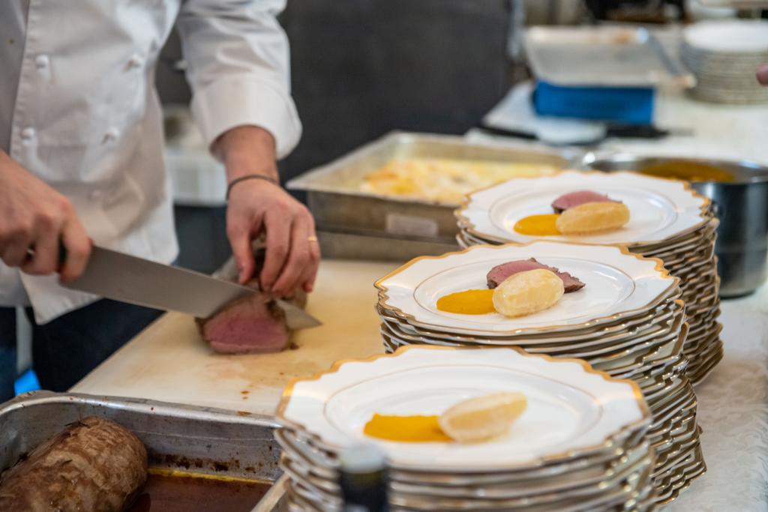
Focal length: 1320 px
**Tell me the distance between the camera and the large chef knife located at (167,286). Reply in plain English.**
Estimated at 122 cm.

**Can you measure the stainless steel tray located at (390,211) to the sliced roast beef located at (249,320)? Reply in plain English.**
About 28 cm, straight-line.

**At what distance from the camera does the stainless steel tray located at (390,211) appear? Reply in plain English.**
Maybe 147 cm.

**I want the one farther from the camera, the white porcelain plate located at (459,378) or the sliced roast beef located at (249,320). Reply in plain English.**
I think the sliced roast beef.

**Tell me the distance between the camera and the blue plastic container located at (597,102). Reply in plain English.**
Looks like 203 cm.

**distance the white porcelain plate located at (459,378) and the blue plastic container located at (597,102)
Reply in plain English.**
Straight line: 121 cm.

**How far does the camera sit from the spot at (761,100)? Reply in plain English.**
The depth is 224 cm.

